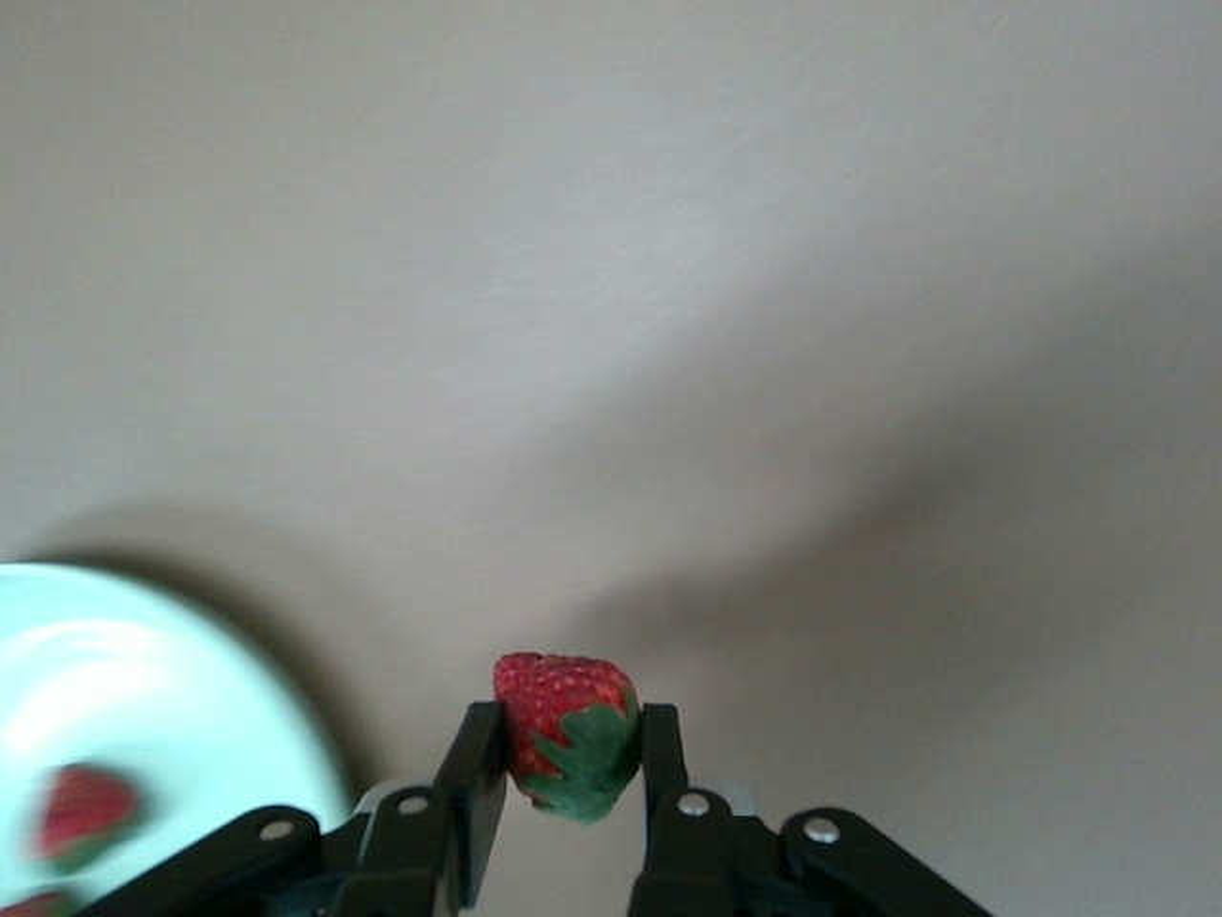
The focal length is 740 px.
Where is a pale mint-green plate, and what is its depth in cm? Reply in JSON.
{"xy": [121, 677], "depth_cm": 25.9}
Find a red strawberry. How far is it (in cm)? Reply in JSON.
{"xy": [569, 705], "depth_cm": 14.3}
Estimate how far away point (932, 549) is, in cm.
22.0
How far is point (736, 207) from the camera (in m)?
0.210
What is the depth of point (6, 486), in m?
0.259
